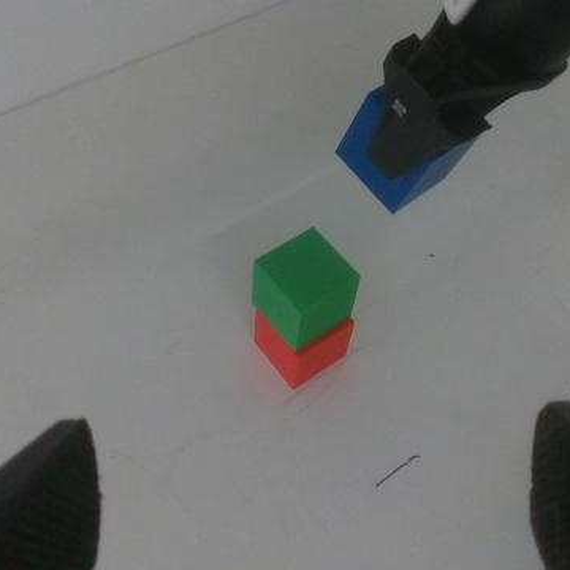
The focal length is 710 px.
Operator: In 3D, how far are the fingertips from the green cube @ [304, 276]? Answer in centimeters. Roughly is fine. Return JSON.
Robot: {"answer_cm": 33}
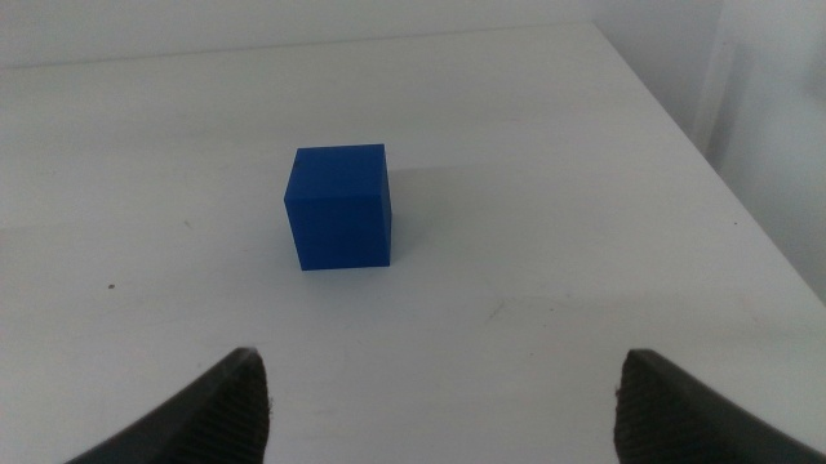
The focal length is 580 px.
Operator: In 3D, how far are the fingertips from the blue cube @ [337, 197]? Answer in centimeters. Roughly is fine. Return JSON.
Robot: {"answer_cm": 19}
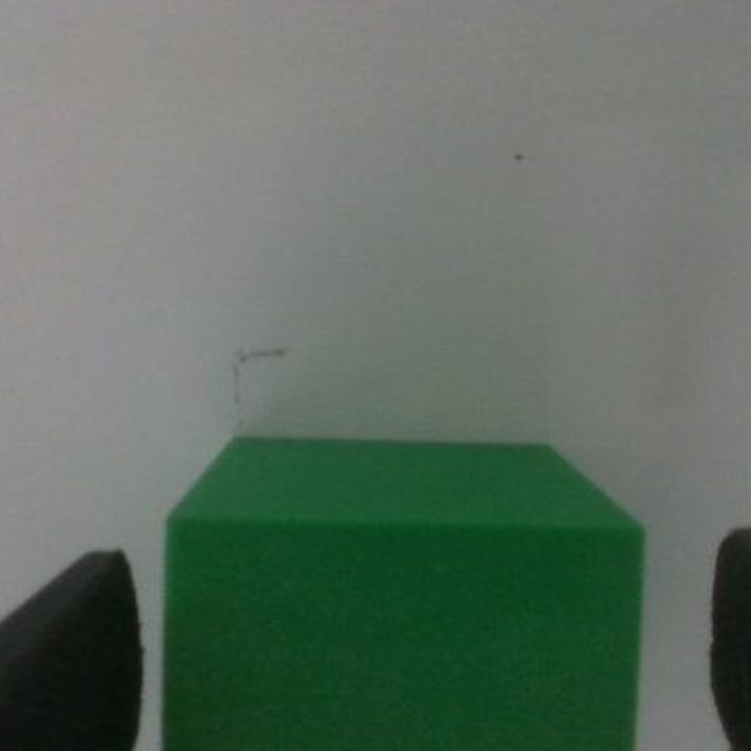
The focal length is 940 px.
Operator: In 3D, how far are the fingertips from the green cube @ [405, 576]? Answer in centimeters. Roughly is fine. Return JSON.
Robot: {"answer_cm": 1}
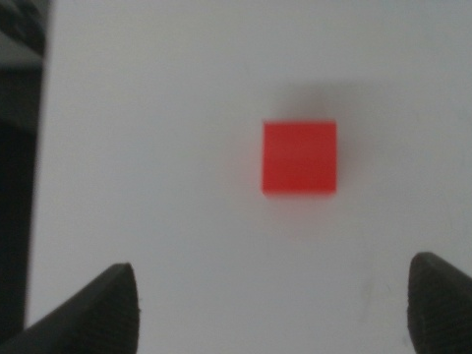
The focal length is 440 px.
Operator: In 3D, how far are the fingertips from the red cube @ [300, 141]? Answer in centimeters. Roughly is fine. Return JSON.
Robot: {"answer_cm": 18}
